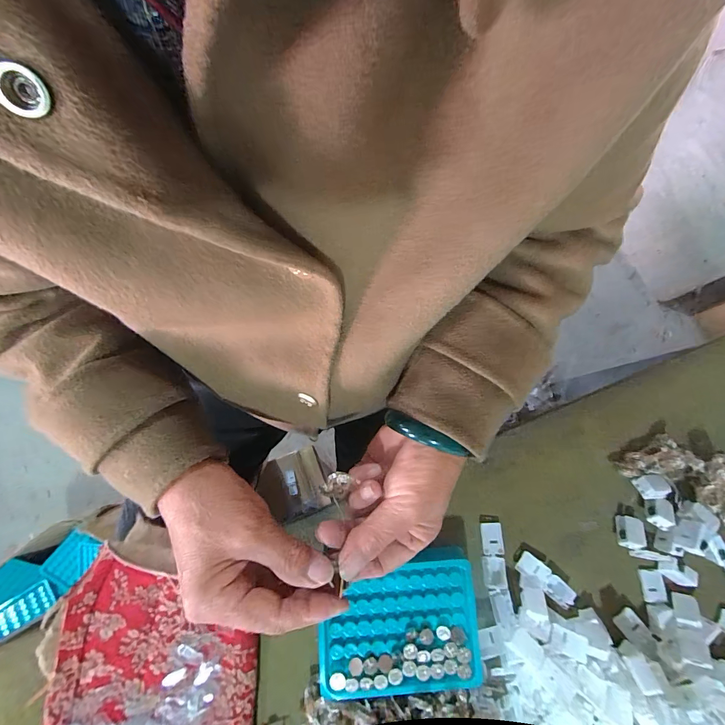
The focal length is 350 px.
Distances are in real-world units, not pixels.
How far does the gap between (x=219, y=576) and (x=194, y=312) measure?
0.488 feet

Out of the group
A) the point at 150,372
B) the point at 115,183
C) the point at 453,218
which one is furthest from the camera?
the point at 150,372

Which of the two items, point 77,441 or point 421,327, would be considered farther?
point 77,441

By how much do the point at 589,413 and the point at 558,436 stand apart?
4.0 centimetres

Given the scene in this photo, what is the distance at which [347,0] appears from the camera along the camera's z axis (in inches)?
3.78

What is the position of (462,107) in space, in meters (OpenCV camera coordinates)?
(0.040, -0.103, 0.143)

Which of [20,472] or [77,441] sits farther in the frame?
[20,472]

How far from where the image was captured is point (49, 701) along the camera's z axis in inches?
10.97

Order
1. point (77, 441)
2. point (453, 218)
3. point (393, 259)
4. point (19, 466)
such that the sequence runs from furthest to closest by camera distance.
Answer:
point (19, 466) > point (77, 441) > point (393, 259) > point (453, 218)

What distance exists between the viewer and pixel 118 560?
0.315 m

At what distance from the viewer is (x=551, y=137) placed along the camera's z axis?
13.6 centimetres

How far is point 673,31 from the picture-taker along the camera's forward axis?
0.367ft

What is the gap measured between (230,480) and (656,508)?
375mm

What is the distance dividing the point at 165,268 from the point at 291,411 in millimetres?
135

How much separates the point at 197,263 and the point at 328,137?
0.089 m

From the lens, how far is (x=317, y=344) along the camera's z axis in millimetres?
228

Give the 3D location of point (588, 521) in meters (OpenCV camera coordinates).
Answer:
(0.220, 0.155, 0.343)

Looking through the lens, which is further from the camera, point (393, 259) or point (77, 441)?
point (77, 441)

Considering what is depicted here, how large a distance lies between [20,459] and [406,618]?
1268 mm

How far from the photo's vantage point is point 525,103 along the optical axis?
0.134 m

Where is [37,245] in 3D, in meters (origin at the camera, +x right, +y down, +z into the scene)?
(-0.135, -0.049, 0.147)

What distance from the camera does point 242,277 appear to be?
0.600ft

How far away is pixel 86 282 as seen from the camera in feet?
0.526
